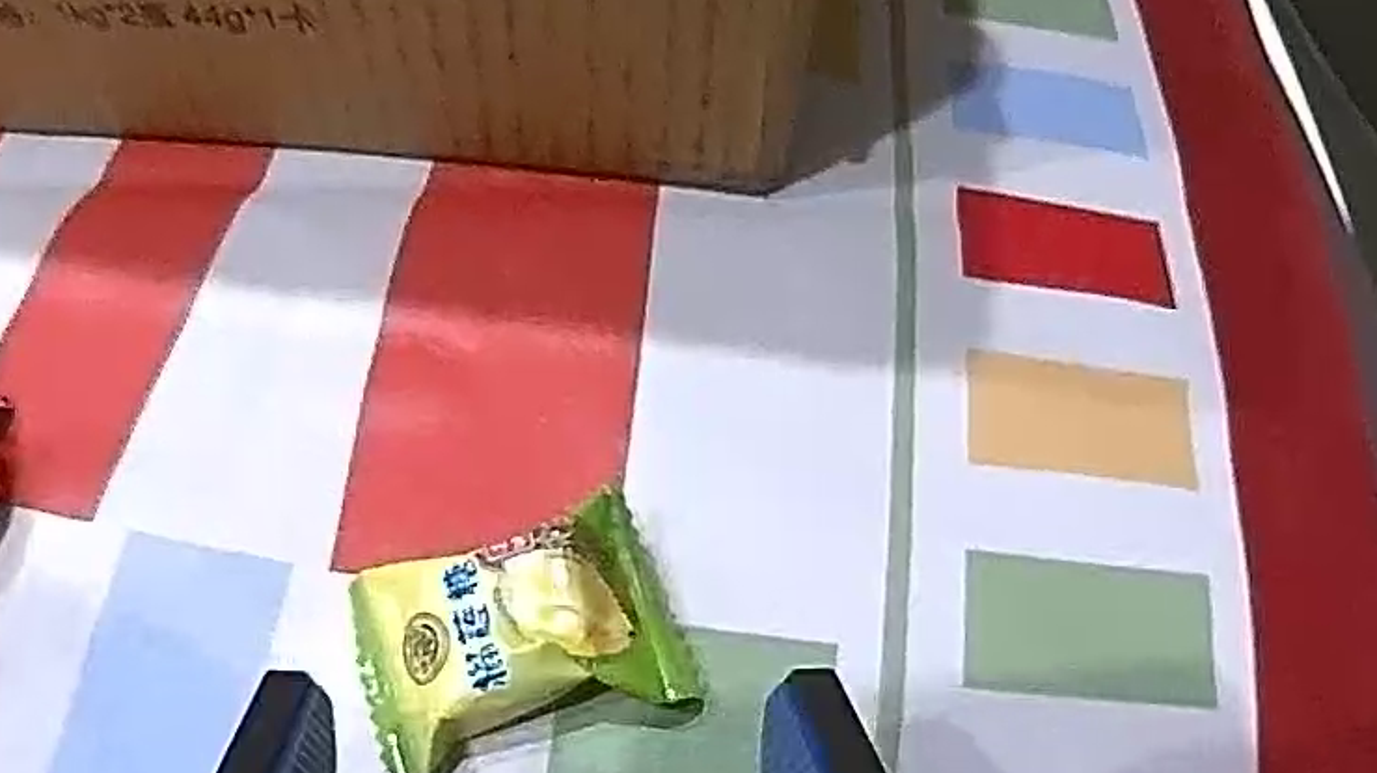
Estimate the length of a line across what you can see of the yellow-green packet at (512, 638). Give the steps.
Actual size: about 4.2 cm
Endpoints: (365, 685), (661, 591)
Size in pixels = sqrt((661 - 365)^2 + (685 - 591)^2) = 311 px
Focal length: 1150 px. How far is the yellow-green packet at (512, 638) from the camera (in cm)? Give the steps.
Depth = focal length * actual size / size in pixels = 1150 * 4.2 / 311 = 15.5 cm
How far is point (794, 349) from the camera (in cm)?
18.0
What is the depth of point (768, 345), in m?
0.18
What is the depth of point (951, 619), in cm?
15.4
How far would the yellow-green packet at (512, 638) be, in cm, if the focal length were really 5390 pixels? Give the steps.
Depth = focal length * actual size / size in pixels = 5390 * 4.2 / 311 = 72.8 cm
